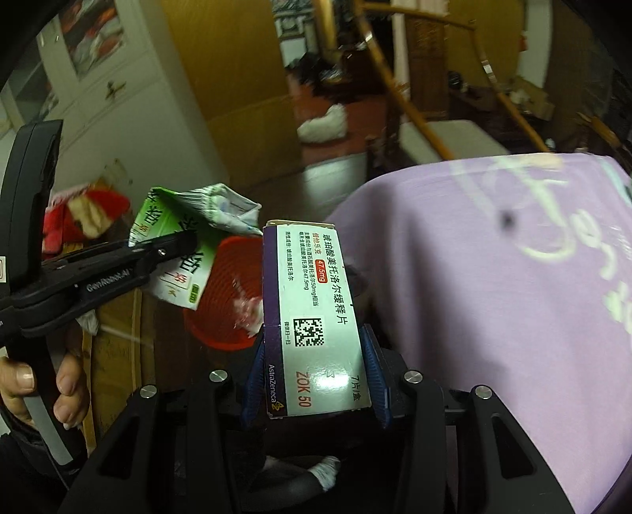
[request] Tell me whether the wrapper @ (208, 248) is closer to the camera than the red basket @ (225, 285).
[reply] Yes
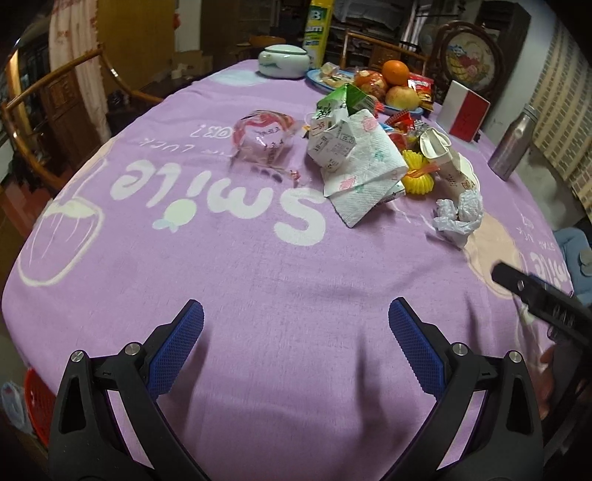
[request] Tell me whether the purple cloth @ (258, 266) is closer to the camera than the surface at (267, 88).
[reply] Yes
